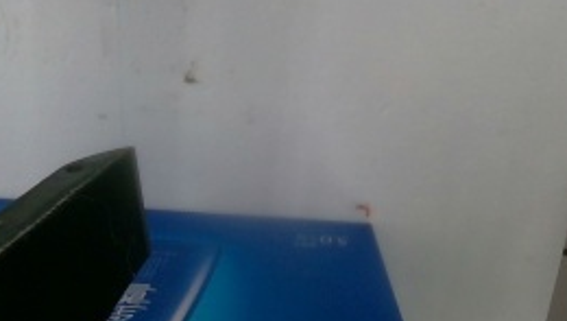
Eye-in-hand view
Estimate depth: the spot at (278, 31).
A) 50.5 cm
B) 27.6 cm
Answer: B
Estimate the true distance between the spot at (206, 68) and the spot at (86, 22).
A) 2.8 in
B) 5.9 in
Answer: A
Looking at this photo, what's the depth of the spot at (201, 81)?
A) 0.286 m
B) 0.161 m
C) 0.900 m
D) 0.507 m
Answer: A
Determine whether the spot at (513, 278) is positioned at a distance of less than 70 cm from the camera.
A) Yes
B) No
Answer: A
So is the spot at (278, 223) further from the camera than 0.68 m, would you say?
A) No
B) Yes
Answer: A
